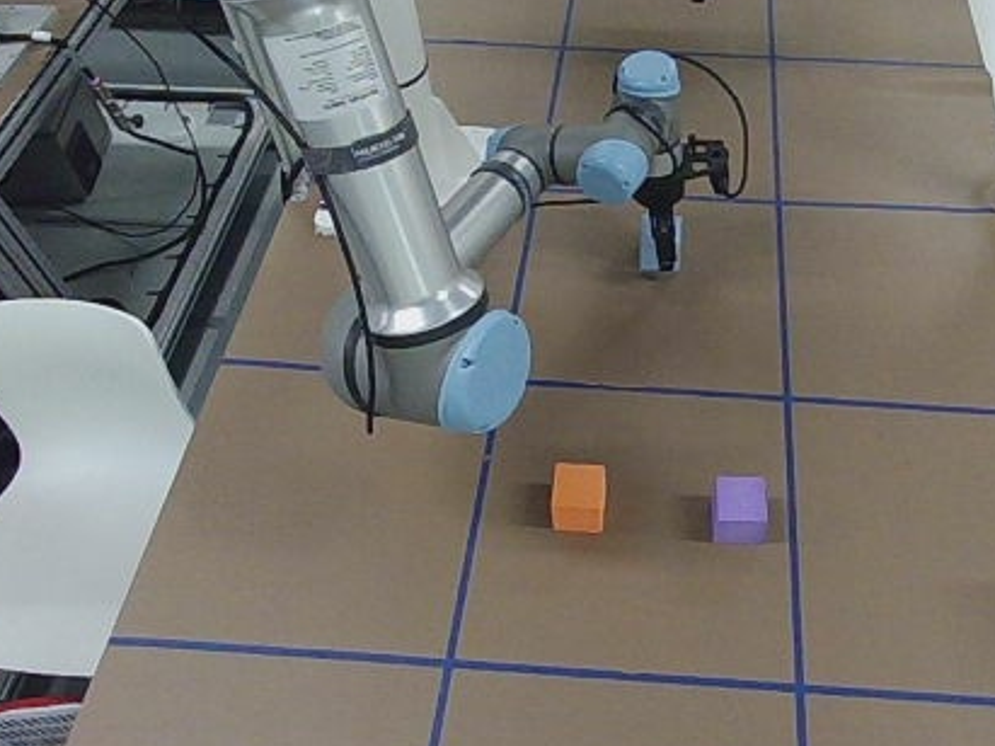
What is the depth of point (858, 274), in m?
1.37
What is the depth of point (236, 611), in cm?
105.3
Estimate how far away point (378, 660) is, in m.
1.02
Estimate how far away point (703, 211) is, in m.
1.45
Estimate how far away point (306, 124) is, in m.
0.69
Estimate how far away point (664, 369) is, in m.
1.26
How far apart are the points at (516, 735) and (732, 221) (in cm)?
85.6
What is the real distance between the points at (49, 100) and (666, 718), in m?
1.64
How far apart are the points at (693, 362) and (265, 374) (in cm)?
60.2
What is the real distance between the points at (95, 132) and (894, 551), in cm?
251.5
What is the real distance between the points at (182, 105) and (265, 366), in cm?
188.1
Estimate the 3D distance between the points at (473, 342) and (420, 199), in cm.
12.8
